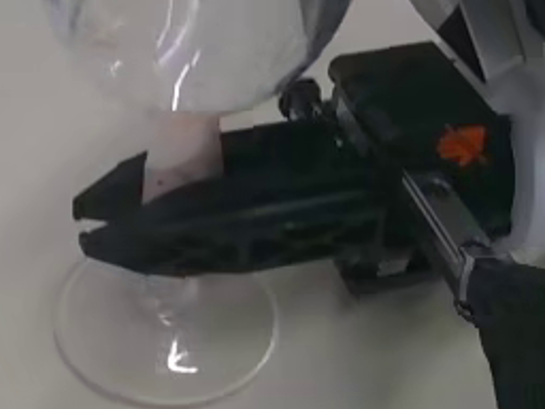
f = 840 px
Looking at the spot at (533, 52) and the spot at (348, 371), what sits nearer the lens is the spot at (533, 52).
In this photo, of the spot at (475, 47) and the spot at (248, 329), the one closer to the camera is the spot at (475, 47).
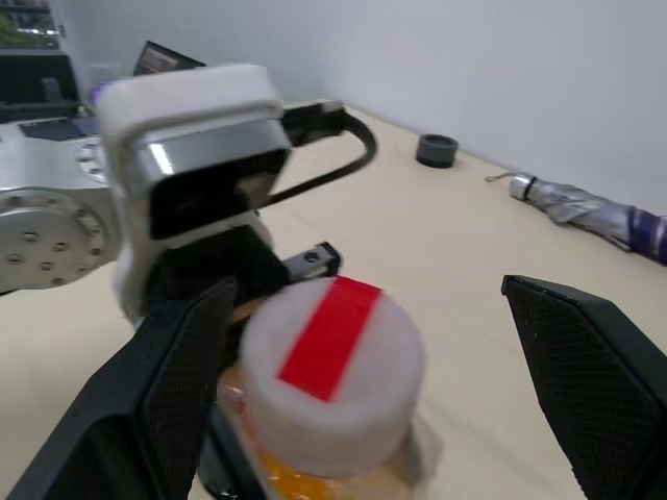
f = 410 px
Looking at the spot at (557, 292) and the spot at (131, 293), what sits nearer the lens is the spot at (557, 292).
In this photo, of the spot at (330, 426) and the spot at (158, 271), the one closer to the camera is the spot at (330, 426).
